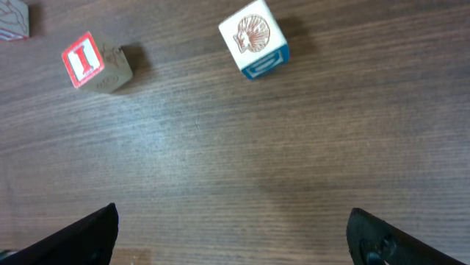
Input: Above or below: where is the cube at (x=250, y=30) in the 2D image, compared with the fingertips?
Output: Above.
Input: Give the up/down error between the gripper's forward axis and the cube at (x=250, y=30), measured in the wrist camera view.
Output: Up 6.7 centimetres.
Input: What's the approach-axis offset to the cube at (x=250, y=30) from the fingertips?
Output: 7.3 centimetres.
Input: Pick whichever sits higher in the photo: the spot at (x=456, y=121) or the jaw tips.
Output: The spot at (x=456, y=121).
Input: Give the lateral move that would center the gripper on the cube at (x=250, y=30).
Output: Right 1.0 centimetres.
